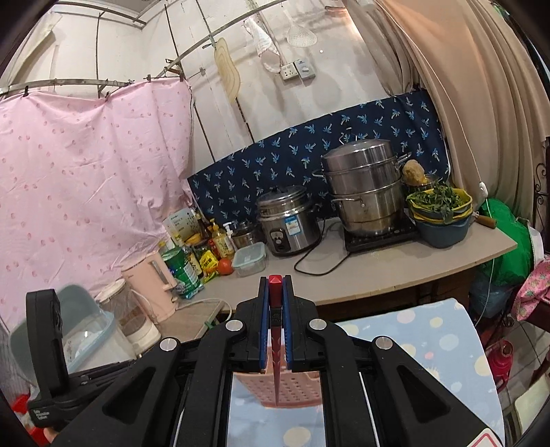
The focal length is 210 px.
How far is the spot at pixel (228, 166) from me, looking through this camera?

Roughly 113 cm

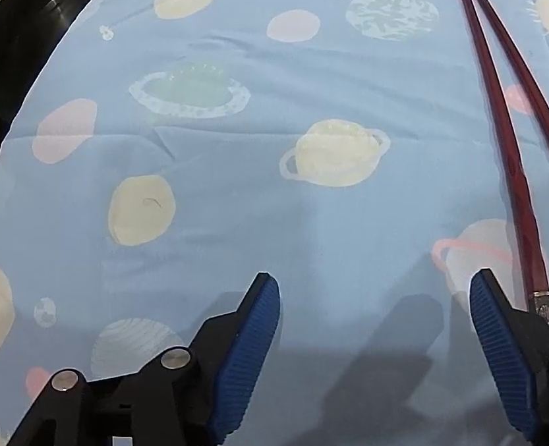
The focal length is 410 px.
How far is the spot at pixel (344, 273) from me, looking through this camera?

Roughly 14 cm

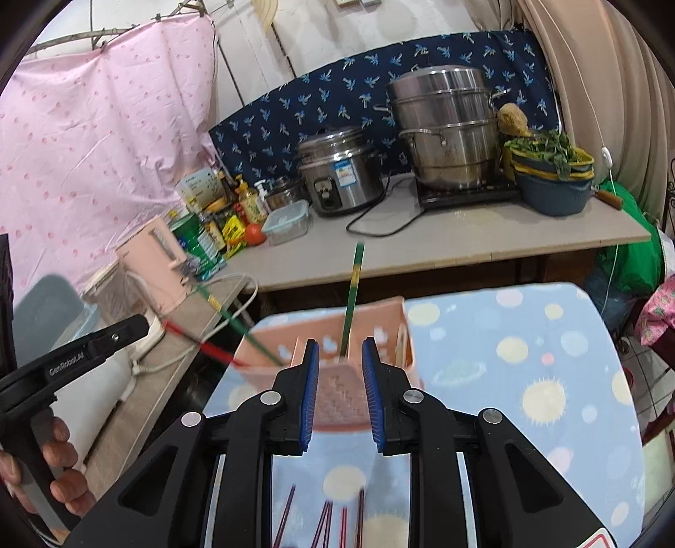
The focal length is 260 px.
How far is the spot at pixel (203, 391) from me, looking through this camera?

Roughly 58 cm

